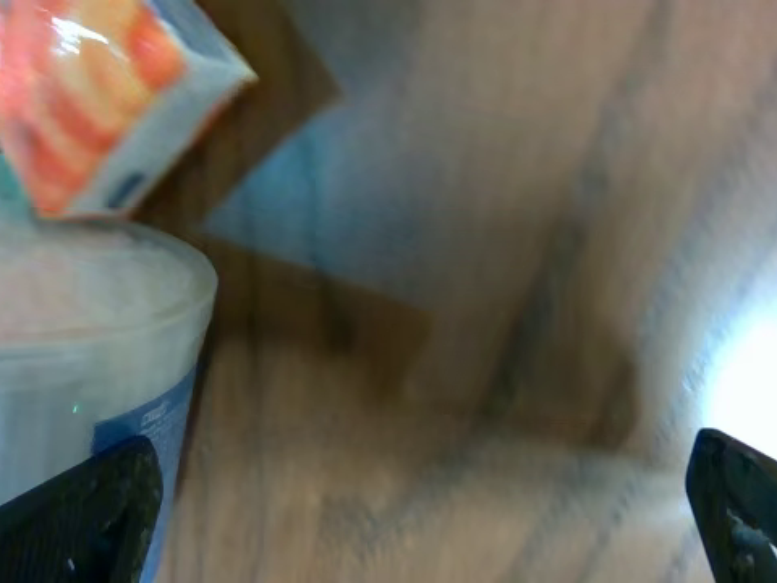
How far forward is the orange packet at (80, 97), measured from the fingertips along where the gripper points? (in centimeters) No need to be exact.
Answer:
4 cm
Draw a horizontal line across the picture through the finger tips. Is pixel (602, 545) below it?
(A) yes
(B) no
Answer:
A
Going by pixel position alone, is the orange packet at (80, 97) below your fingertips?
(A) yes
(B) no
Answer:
B
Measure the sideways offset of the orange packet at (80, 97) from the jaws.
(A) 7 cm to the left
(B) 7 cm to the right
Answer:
A
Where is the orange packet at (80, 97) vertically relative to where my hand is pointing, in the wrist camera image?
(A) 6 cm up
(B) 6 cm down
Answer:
A
